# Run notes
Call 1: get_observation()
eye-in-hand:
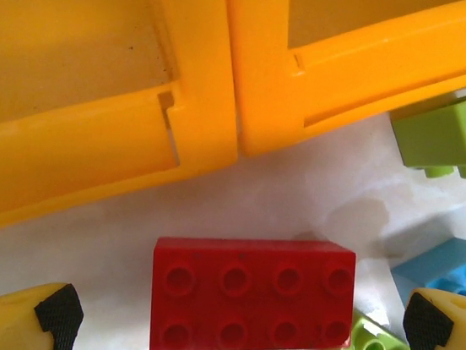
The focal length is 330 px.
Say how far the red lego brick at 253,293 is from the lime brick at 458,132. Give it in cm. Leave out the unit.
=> 7.9
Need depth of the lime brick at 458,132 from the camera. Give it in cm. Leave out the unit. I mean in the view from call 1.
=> 9.9
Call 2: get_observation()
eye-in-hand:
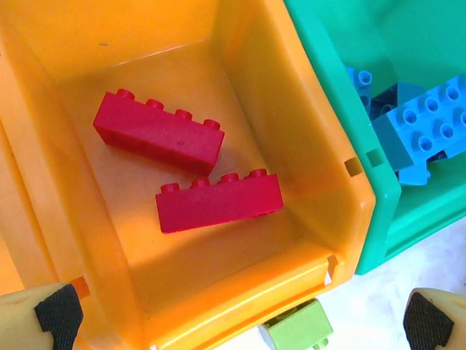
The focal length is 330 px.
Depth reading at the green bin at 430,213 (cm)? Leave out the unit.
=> 18.1
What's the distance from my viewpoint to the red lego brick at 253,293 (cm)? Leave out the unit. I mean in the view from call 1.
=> 9.8
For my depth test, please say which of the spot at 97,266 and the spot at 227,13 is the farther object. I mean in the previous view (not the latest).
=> spot at 97,266
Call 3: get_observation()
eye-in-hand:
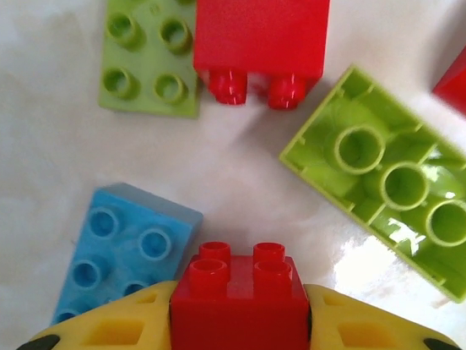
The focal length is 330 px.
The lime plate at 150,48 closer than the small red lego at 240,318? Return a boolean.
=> False
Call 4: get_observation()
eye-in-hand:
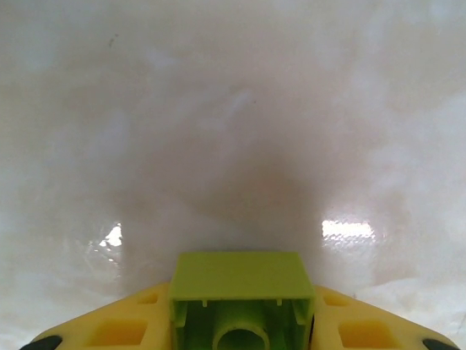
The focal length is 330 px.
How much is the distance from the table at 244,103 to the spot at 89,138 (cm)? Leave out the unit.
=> 4.0
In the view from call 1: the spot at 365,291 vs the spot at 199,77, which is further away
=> spot at 365,291
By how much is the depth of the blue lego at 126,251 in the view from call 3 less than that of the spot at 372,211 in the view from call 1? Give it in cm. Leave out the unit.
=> 2.8
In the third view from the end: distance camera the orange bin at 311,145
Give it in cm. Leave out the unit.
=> 15.0
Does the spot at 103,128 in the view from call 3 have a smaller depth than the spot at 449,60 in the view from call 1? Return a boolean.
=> False
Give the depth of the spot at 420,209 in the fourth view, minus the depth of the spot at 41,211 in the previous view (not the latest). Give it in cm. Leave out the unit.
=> -2.4
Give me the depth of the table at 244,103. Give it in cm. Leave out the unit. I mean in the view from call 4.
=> 8.5
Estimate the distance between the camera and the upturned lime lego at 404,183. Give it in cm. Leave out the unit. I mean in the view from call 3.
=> 9.6
